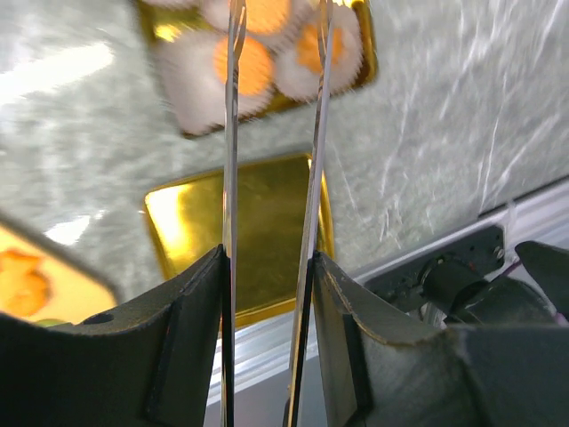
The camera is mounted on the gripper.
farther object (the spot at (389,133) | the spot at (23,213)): the spot at (389,133)
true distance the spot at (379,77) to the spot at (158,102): 8 in
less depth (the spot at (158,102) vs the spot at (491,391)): the spot at (491,391)
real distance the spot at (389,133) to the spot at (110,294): 13 in
